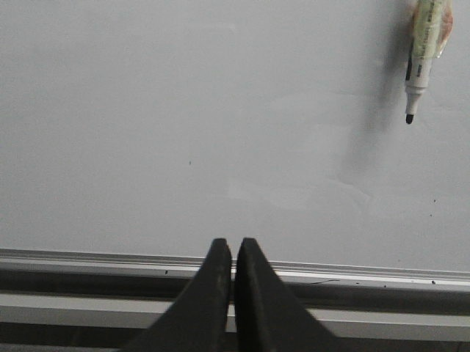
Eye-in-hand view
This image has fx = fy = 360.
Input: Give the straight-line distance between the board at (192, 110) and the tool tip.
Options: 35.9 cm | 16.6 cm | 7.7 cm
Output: 16.6 cm
